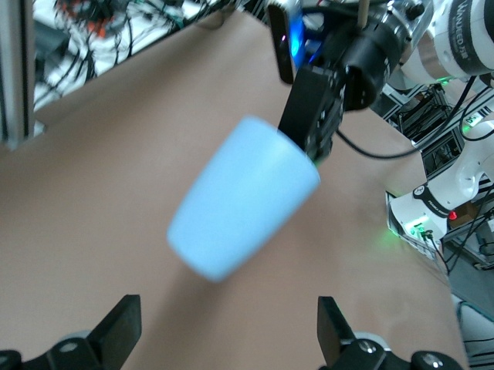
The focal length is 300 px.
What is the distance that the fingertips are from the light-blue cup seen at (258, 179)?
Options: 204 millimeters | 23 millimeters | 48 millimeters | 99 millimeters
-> 99 millimeters
